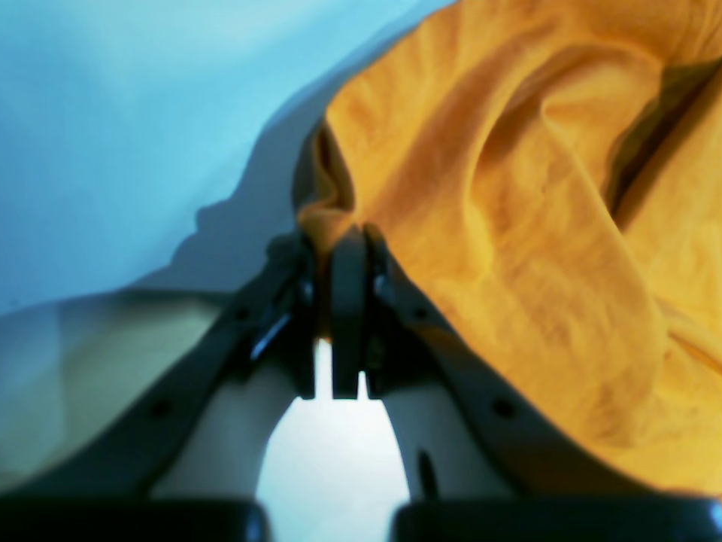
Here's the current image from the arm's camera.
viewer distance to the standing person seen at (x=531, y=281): Not in view.
